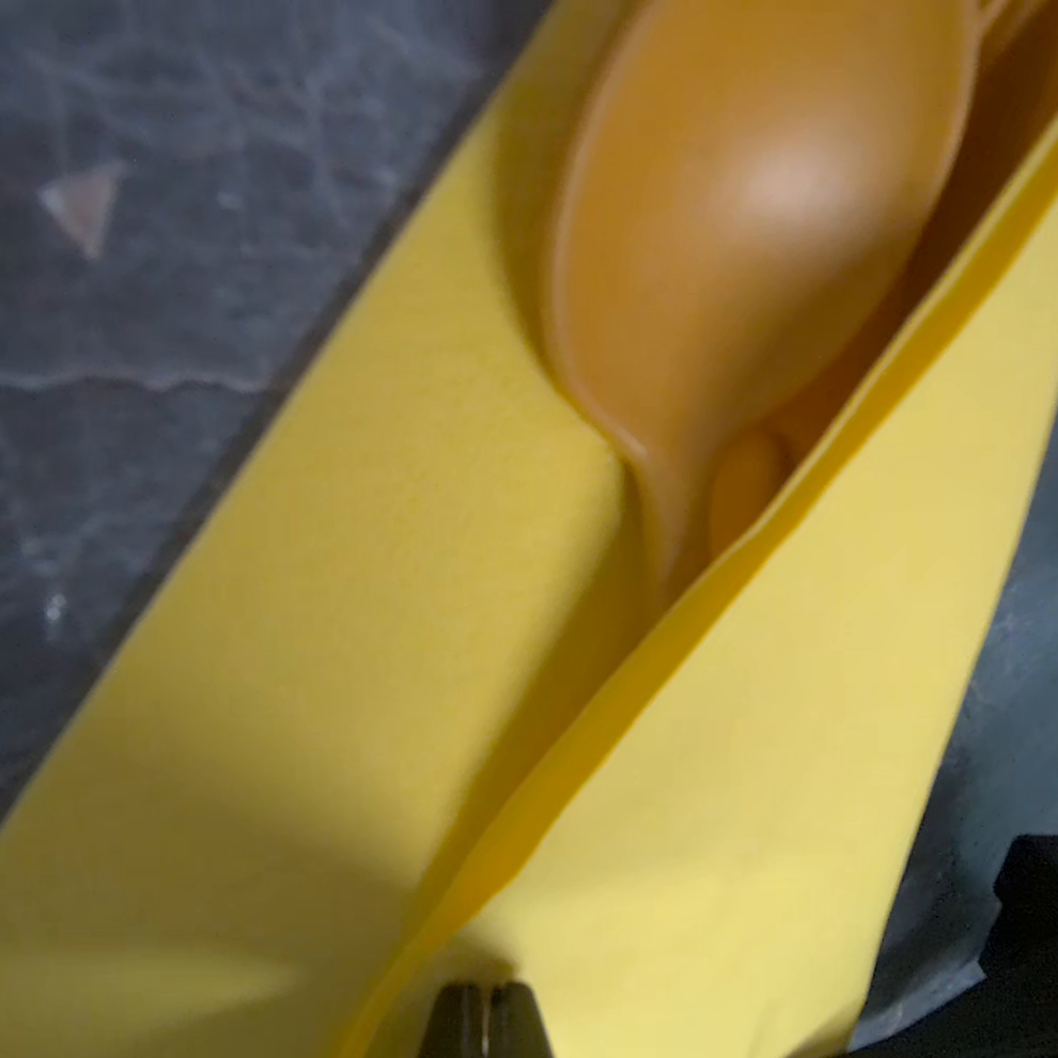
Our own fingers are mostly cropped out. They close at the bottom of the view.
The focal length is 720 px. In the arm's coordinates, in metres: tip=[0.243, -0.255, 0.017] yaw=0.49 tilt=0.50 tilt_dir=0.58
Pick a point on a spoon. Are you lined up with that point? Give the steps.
Spoon: pixel (742, 222)
Where the gripper would land: (447, 985)
Gap right in the image ≈ 0.024 m
Gap up in the image ≈ 0.089 m
Image right, in the arm's axes = (cos(yaw), sin(yaw)) = (cos(0.49), sin(0.49)) = (0.882, 0.471)
Image up, in the arm's axes = (-sin(yaw), cos(yaw)) = (-0.471, 0.882)
Move = gap right · image right + gap up · image up = 0.024 · (0.882, 0.471) + 0.089 · (-0.471, 0.882) = (-0.021, 0.090) m
New position = tip + move = (0.243, -0.255) + (-0.021, 0.090) = (0.222, -0.165) m
Distance to move = √((-0.021)² + 0.090²) = 0.092 m
Lined up (within 0.02 m)? 0.092 ≥ 0.02, so no
